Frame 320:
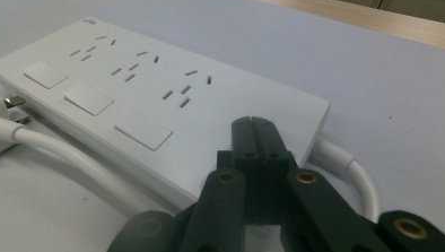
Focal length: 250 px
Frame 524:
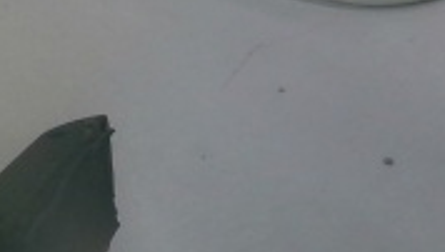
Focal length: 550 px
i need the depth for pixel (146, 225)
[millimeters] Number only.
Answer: 158
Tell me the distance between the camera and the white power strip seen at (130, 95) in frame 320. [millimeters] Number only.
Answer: 143
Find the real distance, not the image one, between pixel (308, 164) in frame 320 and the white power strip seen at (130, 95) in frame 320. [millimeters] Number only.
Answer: 109
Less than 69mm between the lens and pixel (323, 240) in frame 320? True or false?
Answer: True
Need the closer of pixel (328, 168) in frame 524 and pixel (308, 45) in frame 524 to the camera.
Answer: pixel (328, 168) in frame 524
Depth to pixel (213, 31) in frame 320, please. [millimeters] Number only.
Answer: 237
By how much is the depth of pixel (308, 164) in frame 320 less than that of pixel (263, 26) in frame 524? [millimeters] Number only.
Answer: 77
